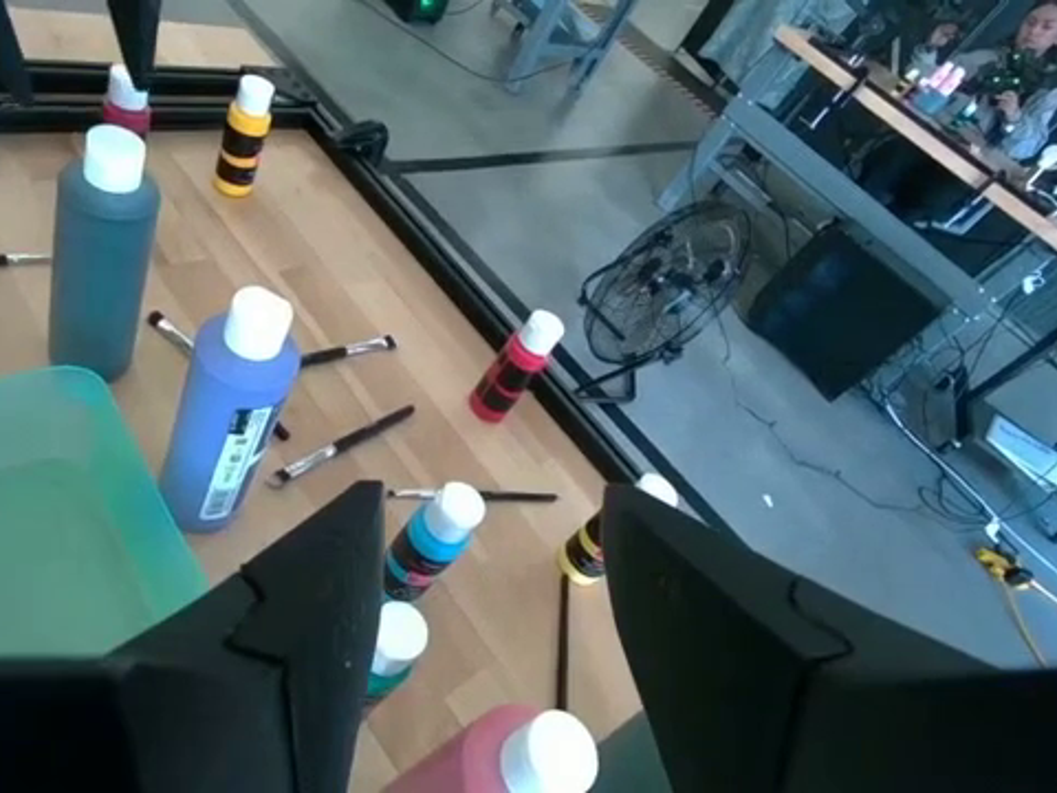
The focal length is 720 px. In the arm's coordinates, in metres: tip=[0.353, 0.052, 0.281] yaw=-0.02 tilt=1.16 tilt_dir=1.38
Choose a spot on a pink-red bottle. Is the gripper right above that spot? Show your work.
Pink-red bottle: at (505, 756)
Going straight down, the gripper lands: below the picture
Gap right in the picture ≈ 0.079 m
Gap up in the picture ≈ 0.019 m
Picture right, in the arm's axes = (cos(yaw), sin(yaw)) = (cos(-0.02), sin(-0.02)) = (1.000, -0.020)
Picture up, in the arm's axes = (-sin(yaw), cos(yaw)) = (0.020, 1.000)
Move = gap right × picture right + gap up × picture up = 0.079 × (1.000, -0.020) + 0.019 × (0.020, 1.000) = (0.079, 0.017) m
Goal = tip + move = (0.353, 0.052) + (0.079, 0.017) = (0.432, 0.069) m
Distance to move = √(0.079² + 0.017²) = 0.081 m
Lined up (within 0.02 m)? 0.081 ≥ 0.02, so no
